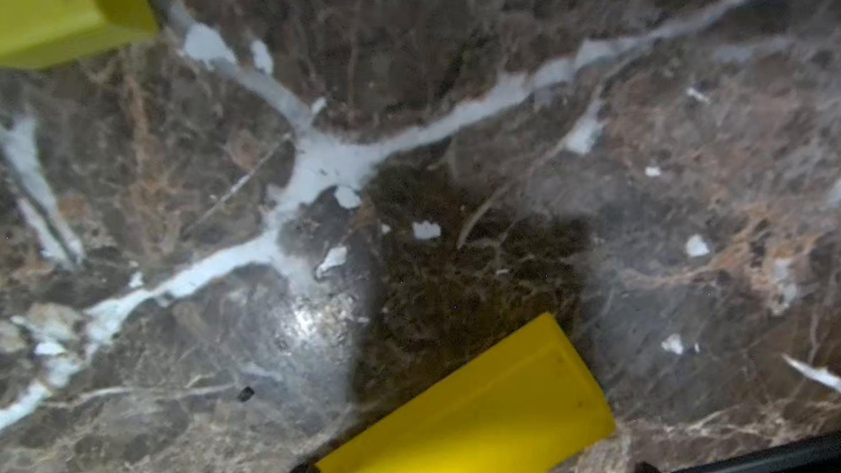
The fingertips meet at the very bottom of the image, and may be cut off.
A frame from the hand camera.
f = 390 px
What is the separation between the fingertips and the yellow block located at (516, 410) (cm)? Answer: ~1.7 cm
